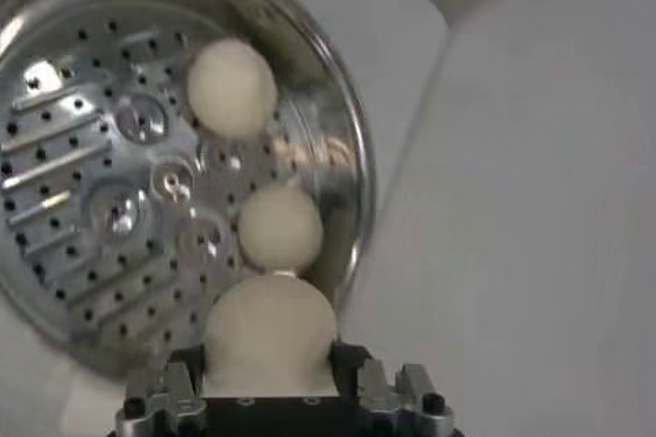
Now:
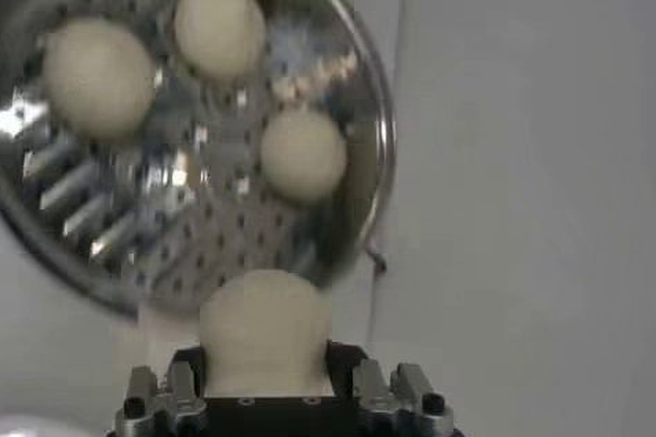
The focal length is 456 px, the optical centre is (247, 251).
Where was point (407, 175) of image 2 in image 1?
[384, 257]
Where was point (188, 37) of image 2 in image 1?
[199, 91]
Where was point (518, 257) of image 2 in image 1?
[462, 375]
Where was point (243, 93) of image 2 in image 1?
[237, 157]
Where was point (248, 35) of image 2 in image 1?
[259, 101]
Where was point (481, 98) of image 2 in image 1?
[470, 208]
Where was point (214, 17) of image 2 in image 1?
[228, 80]
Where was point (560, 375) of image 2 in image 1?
out of view
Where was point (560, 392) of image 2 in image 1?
out of view
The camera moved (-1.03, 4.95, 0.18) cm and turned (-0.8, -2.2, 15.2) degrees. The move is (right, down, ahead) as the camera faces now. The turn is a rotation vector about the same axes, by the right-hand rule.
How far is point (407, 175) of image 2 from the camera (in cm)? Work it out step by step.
In image 1: (384, 257)
Lens distortion: small
With the camera's turn undone = (384, 257) rotated by (0.8, 2.2, -15.2) degrees = (399, 212)
Parallax in y = 212 − 175 = 37 px
Pixels from centre = 212 − 251 = -39 px
Depth = (focal length × move down − pixels from centre × move ahead) ÷ parallax = (456 × 4.95 − (-39) × 0.18) ÷ 37 = (2257.2 − (-7.02)) ÷ 37 = 2264.22 ÷ 37 = 61.2 cm
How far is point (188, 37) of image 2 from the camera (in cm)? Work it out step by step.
In image 1: (199, 91)
Lens distortion: small
With the camera's turn undone = (199, 91) rotated by (0.8, 2.2, -15.2) degrees = (175, 101)
Parallax in y = 101 − 37 = 64 px
Pixels from centre = 101 − 251 = -150 px
Depth = (focal length × move down − pixels from centre × move ahead) ÷ parallax = (456 × 4.95 − (-150) × 0.18) ÷ 64 = (2257.2 − (-27)) ÷ 64 = 2284.2 ÷ 64 = 35.7 cm
